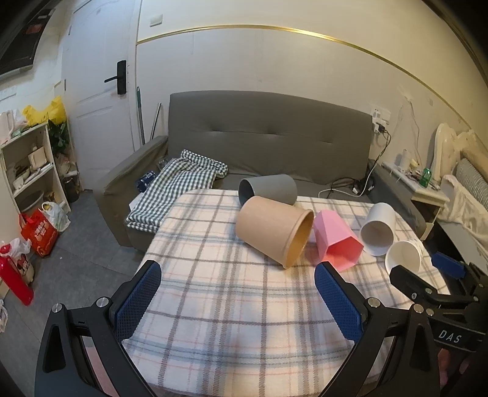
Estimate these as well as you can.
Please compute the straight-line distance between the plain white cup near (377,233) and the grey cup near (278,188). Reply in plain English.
It comes to 0.218 m.

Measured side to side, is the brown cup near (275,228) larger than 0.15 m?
No

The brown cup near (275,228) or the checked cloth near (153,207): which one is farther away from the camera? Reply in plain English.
I think the checked cloth.

